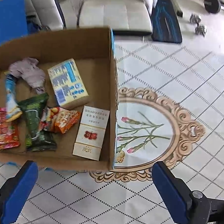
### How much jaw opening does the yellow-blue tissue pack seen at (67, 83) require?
6.0 centimeters or so.

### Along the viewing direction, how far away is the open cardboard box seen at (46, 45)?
Roughly 28.8 centimeters from the viewpoint.

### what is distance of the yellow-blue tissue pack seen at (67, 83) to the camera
28.9 centimeters from the camera.

